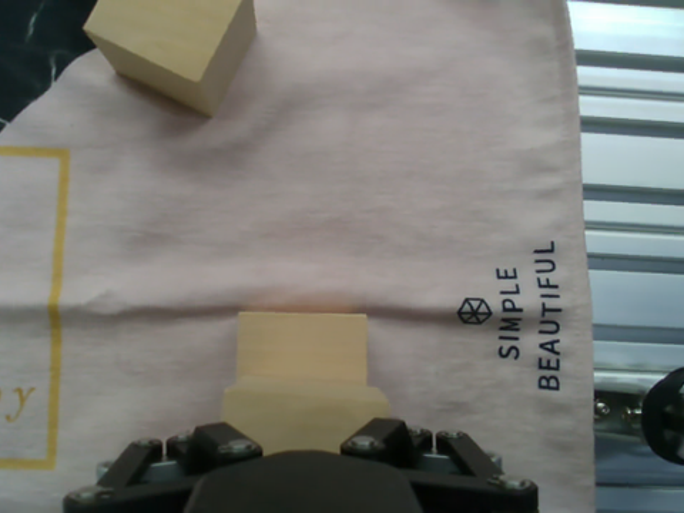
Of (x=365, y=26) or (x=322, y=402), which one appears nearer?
(x=322, y=402)

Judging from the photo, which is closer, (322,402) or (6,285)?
(322,402)

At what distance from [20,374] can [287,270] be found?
0.500 feet

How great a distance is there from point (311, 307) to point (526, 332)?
0.393 feet

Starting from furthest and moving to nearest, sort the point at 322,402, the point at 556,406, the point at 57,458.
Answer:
the point at 556,406 → the point at 57,458 → the point at 322,402

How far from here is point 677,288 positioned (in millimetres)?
380

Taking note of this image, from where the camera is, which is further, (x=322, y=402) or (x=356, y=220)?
(x=356, y=220)

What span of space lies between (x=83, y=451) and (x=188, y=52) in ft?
0.70

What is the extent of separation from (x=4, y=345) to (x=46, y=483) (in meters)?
0.08

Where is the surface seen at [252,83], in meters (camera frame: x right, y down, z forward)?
(-0.051, -0.098, 0.363)

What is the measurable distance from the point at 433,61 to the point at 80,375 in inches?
10.37

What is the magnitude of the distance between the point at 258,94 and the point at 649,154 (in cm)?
22.9

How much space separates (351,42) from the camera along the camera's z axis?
0.37 metres

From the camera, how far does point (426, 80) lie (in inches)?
14.67

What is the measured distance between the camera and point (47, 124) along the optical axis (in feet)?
1.15

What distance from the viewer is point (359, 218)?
362 mm

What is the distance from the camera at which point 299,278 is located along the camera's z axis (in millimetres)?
355

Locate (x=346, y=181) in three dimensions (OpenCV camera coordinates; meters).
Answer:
(0.003, -0.042, 0.364)

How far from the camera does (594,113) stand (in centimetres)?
38.4

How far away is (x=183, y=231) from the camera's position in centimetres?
35.2

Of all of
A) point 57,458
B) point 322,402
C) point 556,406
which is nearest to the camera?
point 322,402

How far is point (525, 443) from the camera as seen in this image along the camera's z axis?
359 millimetres

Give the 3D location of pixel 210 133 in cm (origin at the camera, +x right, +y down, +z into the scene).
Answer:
(-7.4, -6.9, 35.8)
